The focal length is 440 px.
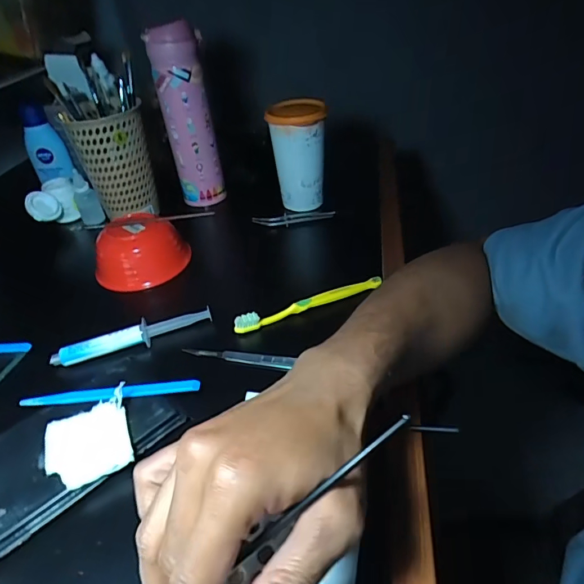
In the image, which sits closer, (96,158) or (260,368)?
(260,368)

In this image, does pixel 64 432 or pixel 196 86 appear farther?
pixel 196 86

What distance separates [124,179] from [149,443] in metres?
0.367

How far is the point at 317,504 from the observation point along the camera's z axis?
0.196 metres

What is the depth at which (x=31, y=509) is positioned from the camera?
11.21 inches

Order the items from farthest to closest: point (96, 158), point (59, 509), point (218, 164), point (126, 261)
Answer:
point (218, 164) > point (96, 158) > point (126, 261) > point (59, 509)

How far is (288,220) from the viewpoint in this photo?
22.22 inches

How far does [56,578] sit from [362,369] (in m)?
0.220

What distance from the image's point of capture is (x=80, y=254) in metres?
0.640

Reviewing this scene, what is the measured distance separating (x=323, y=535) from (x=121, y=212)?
0.517m

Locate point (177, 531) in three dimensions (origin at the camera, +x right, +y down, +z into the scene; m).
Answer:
(-0.051, 0.108, 0.199)

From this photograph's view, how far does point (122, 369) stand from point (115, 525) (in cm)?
12.8

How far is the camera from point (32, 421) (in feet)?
1.112

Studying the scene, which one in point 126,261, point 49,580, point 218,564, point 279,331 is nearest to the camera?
point 218,564

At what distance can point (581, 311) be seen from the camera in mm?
311

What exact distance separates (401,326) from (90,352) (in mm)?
278

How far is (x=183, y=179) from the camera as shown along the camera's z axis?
2.022 ft

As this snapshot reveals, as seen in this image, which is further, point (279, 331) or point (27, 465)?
point (279, 331)

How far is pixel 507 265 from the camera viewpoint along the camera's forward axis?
355mm

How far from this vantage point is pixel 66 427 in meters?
0.326

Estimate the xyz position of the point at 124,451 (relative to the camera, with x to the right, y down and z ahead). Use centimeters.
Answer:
(-11.8, 11.2, 31.1)

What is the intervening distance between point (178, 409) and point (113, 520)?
8.6 centimetres

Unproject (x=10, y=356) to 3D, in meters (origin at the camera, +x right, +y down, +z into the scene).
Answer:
(-0.263, 0.061, 0.414)
